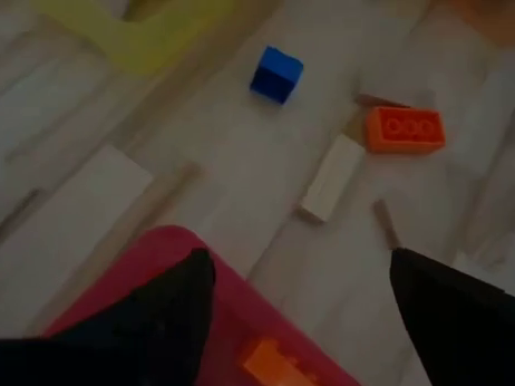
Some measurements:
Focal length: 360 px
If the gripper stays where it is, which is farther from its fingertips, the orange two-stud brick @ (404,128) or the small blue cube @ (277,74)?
The orange two-stud brick.

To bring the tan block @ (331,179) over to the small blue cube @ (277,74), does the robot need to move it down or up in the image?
Up.

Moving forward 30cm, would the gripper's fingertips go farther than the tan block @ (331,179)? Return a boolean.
True

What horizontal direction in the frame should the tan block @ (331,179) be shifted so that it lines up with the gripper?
Left.

